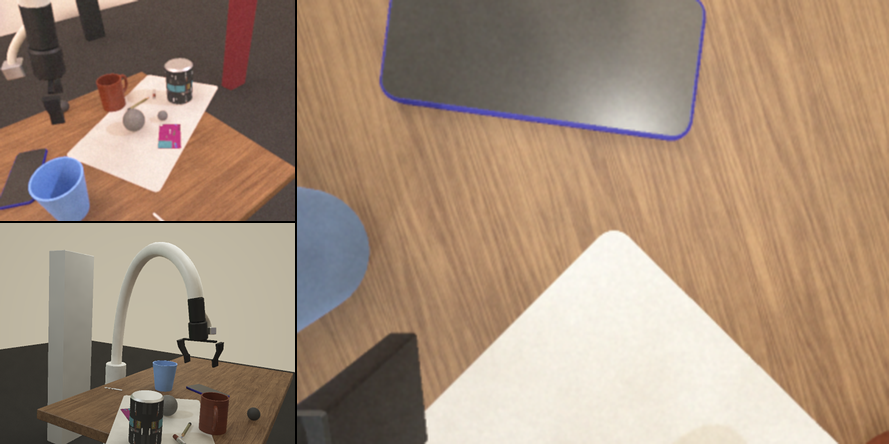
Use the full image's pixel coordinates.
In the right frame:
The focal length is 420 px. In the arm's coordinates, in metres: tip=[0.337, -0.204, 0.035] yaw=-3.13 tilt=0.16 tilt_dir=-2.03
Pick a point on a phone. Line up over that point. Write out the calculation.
Phone: pixel (542, 47)
Spot straight below the gripper: (640, 268)
Error right in the image ≈ -0.045 m
Error up in the image ≈ 0.109 m
Image right, in the arm's axes = (cos(yaw), sin(yaw)) = (cos(-3.13), sin(-3.13)) = (-1.000, -0.012)
Image up, in the arm's axes = (-sin(yaw), cos(yaw)) = (0.012, -1.000)
Move = error right × image right + error up × image up = -0.045 × (-1.000, -0.012) + 0.109 × (0.012, -1.000) = (0.046, -0.108) m
New position = tip + move = (0.337, -0.204) + (0.046, -0.108) = (0.383, -0.312) m
Distance to move = √(0.046² + (-0.108)²) = 0.117 m
Lined up before the move (within 0.02 m)? 0.117 ≥ 0.02, so no
